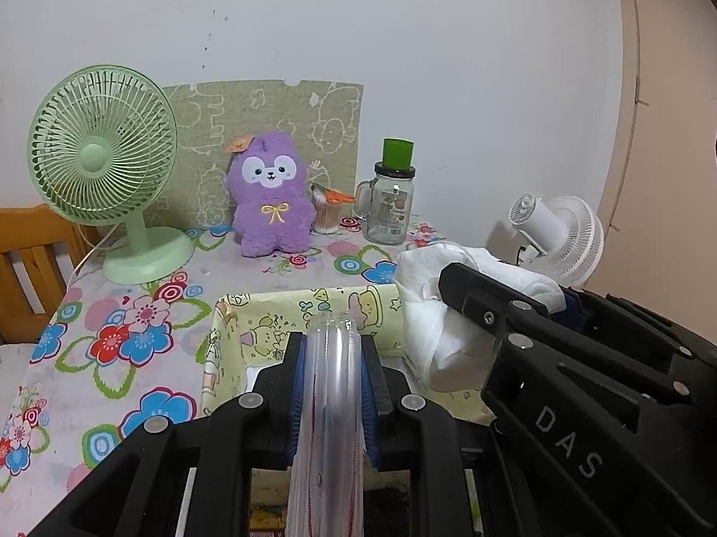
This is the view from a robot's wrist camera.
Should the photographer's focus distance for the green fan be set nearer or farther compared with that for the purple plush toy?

nearer

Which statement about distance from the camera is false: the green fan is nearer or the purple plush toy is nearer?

the purple plush toy is nearer

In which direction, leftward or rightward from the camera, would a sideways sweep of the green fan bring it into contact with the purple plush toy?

rightward

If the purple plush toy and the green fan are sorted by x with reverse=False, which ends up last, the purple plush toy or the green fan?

the purple plush toy

